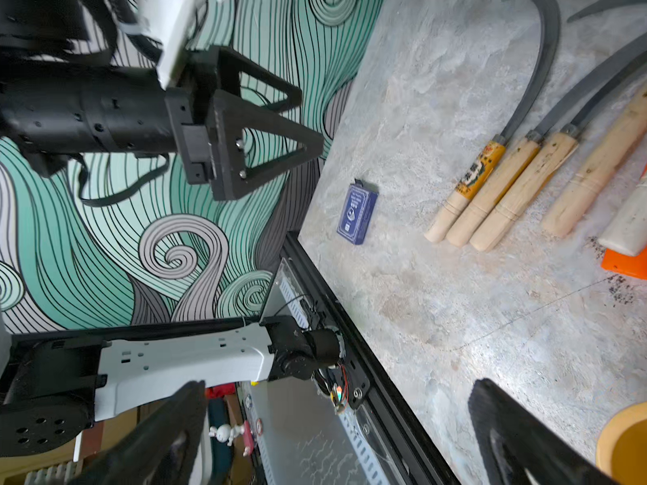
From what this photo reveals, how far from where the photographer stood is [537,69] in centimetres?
27.7

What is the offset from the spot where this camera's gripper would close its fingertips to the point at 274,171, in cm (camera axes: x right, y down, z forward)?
(-4.1, -10.1, 11.5)

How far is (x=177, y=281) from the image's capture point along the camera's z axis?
66.3cm

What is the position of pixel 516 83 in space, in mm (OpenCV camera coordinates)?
(218, -167, 299)

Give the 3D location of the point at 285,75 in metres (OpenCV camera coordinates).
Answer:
(-0.074, -0.304, 0.532)

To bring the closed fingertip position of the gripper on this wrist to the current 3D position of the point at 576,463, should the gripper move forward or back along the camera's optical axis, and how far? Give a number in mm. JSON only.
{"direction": "back", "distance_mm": 37}

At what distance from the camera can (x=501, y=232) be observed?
28.3 centimetres

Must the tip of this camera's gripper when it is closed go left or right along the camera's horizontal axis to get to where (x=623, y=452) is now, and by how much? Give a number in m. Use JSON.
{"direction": "right", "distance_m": 0.198}

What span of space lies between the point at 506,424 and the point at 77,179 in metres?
0.633

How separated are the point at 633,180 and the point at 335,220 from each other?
0.410m

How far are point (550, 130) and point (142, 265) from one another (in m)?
0.723

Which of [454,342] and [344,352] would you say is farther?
[344,352]

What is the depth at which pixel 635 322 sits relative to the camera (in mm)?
214

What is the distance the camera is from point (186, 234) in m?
0.612

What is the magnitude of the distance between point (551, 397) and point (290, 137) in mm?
325

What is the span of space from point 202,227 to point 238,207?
0.293 ft

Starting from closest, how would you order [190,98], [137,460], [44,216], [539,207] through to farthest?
[137,460] → [190,98] → [539,207] → [44,216]

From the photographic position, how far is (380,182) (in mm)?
462

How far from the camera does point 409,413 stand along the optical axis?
15.26 inches

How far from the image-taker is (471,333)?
12.61 inches

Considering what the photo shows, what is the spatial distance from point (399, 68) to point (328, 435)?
62.6 cm

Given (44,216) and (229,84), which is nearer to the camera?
(229,84)

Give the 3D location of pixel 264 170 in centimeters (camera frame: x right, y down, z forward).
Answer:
(-4.4, -5.1, 20.7)

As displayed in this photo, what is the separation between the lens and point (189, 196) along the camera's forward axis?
22.54 inches

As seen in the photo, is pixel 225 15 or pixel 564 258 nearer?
pixel 564 258

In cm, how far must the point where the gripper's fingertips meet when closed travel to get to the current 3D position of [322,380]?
49.1

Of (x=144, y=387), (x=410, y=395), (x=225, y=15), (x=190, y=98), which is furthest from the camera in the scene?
(x=225, y=15)
